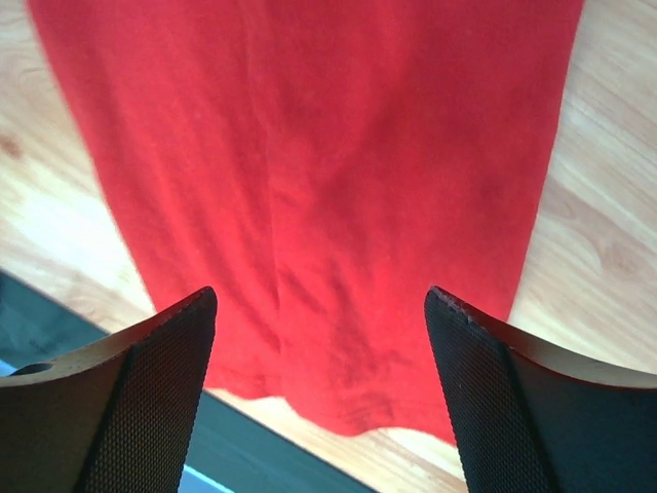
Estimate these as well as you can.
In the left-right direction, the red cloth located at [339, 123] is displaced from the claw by 0.8 cm to the right.
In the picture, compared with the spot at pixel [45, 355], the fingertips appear higher.
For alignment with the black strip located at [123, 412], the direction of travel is left.
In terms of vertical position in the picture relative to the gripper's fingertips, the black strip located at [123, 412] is further down.
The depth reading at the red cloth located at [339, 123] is 17.4 cm.
